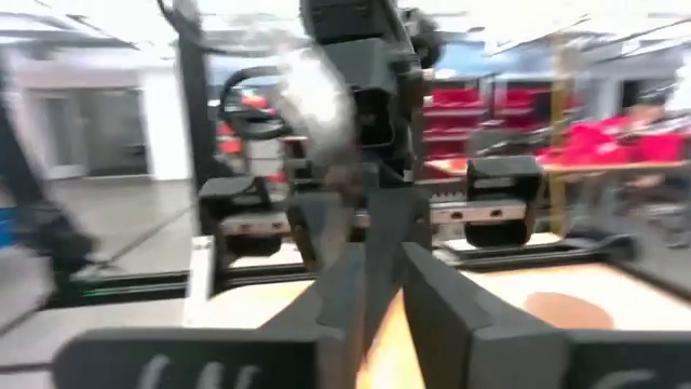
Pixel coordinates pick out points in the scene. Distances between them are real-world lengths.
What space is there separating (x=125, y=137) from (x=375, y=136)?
4.74m

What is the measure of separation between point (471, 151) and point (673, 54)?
2898 millimetres

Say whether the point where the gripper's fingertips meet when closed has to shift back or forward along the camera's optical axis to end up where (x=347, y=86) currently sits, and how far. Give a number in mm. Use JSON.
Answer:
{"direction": "forward", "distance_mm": 56}

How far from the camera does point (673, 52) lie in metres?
3.57

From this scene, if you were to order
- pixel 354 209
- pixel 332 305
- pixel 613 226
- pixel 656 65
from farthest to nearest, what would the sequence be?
pixel 656 65
pixel 613 226
pixel 354 209
pixel 332 305

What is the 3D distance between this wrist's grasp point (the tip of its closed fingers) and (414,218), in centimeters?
6.8

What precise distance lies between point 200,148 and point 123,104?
4.32m

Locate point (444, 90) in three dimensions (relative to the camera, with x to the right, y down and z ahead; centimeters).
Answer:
(96.1, -106.3, 352.8)

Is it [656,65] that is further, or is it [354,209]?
[656,65]

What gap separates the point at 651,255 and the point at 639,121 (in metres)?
1.02

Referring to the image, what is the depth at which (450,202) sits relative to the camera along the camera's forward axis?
184mm

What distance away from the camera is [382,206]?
17.0 cm

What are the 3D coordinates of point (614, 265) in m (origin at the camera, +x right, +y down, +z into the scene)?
(0.466, 0.123, 0.606)

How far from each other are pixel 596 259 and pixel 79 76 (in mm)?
4865

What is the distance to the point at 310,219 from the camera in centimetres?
16.7

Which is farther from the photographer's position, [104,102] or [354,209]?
[104,102]

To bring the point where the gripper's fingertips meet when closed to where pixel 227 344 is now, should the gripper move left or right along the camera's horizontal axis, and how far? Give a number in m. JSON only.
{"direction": "left", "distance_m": 0.023}

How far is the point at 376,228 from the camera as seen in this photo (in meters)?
0.17

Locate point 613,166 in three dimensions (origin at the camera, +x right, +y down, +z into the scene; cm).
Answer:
(161.3, -17.3, 210.9)

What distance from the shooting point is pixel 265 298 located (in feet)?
1.74

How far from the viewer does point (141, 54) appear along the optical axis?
3901 mm

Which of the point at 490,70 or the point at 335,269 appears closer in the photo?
the point at 335,269

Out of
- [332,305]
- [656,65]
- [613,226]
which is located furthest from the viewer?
[656,65]

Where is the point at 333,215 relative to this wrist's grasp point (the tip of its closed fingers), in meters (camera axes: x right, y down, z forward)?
(-0.018, -0.009, 0.056)

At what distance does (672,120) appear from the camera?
2489 millimetres

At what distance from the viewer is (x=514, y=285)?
0.56m

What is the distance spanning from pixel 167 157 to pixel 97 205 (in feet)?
3.09
